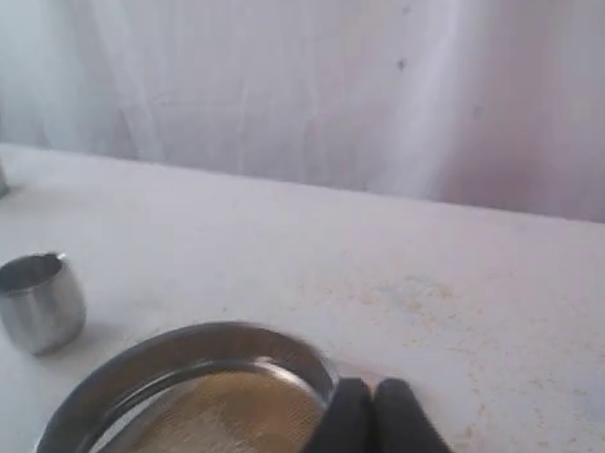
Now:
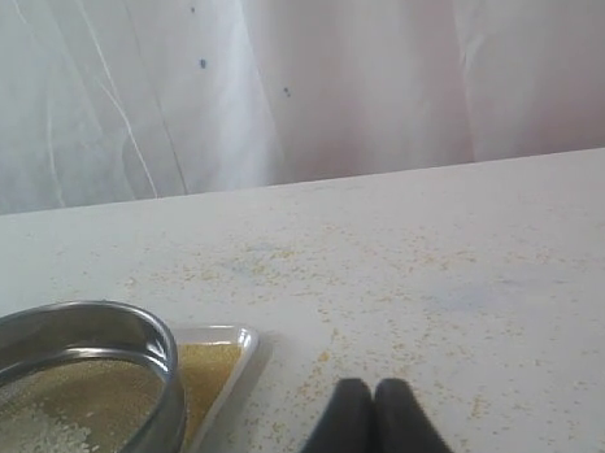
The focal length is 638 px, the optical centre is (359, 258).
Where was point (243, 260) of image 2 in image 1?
[402, 289]
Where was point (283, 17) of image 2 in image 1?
[488, 41]
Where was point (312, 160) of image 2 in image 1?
[481, 180]
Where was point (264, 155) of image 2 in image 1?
[435, 165]
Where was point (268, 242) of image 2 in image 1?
[427, 273]
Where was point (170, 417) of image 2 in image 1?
out of view
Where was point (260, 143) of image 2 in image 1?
[434, 153]
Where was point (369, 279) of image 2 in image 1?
[523, 352]
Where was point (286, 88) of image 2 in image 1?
[473, 109]
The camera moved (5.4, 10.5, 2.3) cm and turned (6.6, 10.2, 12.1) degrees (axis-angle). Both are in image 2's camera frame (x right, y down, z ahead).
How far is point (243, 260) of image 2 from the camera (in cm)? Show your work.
In image 1: (402, 289)
Lens distortion: small
Corrected for the turn = (402, 289) rotated by (-6.6, -10.2, -12.1) degrees = (302, 365)
Disparity in y = 365 - 260 = 105 px
Pixels from centre = 365 - 258 = 107 px
Depth = (focal length * move down - pixels from centre * move ahead) / disparity = (638 * 10.5 - 107 * 2.3) / 105 = (6699 - 246.1) / 105 = 6452.9 / 105 = 61.5 cm
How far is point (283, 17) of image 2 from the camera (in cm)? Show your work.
In image 1: (488, 41)
Lens distortion: small
Corrected for the turn = (488, 41) rotated by (-6.6, -10.2, -12.1) degrees = (333, 113)
Disparity in y = 113 - 17 = 96 px
Pixels from centre = 113 - 258 = -145 px
Depth = (focal length * move down - pixels from centre * move ahead) / disparity = (638 * 10.5 - (-145) * 2.3) / 96 = (6699 - (-333.5)) / 96 = 7032.5 / 96 = 73.3 cm
